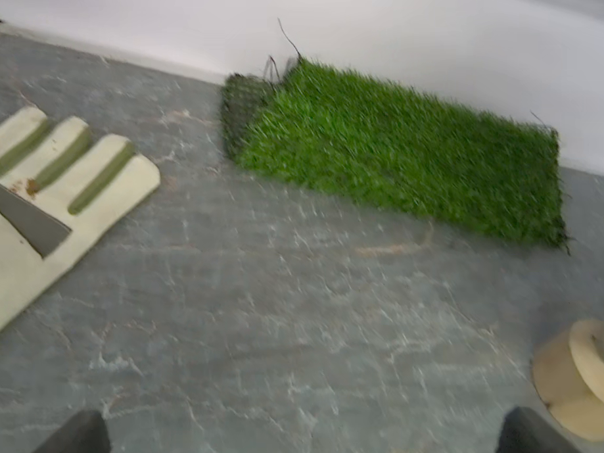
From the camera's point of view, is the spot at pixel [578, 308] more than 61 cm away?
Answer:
no
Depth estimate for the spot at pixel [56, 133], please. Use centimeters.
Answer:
39.4 cm
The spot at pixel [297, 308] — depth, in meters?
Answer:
0.372 m
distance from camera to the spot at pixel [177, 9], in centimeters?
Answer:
49.4 cm
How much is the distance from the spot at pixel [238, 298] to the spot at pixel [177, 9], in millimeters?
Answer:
333 mm
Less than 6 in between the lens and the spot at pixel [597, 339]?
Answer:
no
